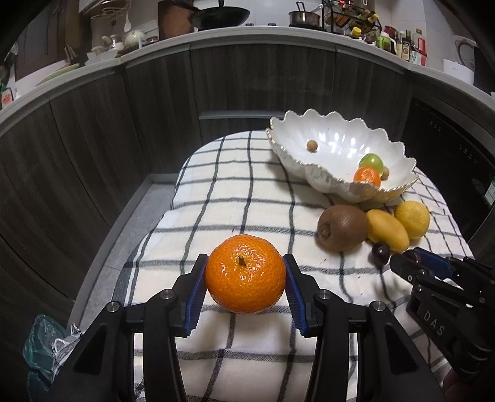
1. If the column index for the tangerine at (244,275) were accidentally copied from the green apple, would it be too small or too large, with columns numbered left to right?
Too large
2. When the tangerine at (244,275) and the green apple are slid together sideways, which edge of the green apple makes contact, right or left?
Left
3. If the image were cropped to keep only x < width / 2, would the part of the white scalloped bowl at (339,170) be cut out?
Yes
4. A robot must reject the incorrect claim about distance to the camera. Which does it reject: the green apple is nearer or the tangerine at (244,275) is nearer?
The green apple is nearer
